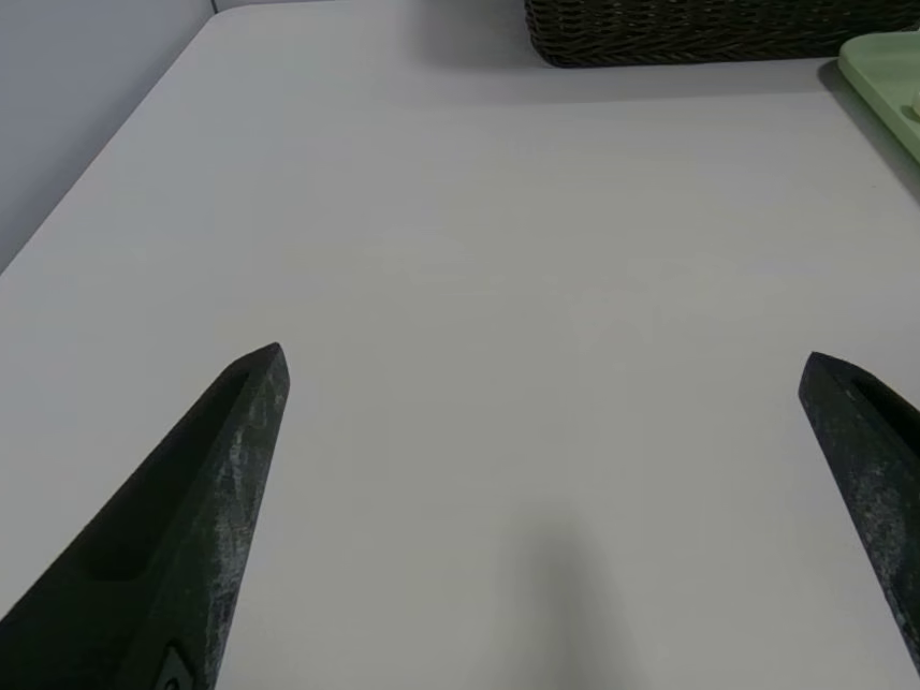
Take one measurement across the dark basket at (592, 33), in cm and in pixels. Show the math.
Real size ≈ 20.7 cm
Opposite edges: (530, 33), (871, 33)
Size in the image = 871 − 530 = 341 px
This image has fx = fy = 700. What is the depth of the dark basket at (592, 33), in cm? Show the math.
Distance from the camera = focal length × real size ÷ size in the image = 700 × 20.7 ÷ 341 = 42.5 cm
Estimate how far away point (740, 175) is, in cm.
33.6
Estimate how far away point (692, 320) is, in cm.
26.5
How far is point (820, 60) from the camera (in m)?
0.425
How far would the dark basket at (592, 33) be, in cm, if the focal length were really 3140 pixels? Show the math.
Distance from the camera = focal length × real size ÷ size in the image = 3140 × 20.7 ÷ 341 = 190.6 cm
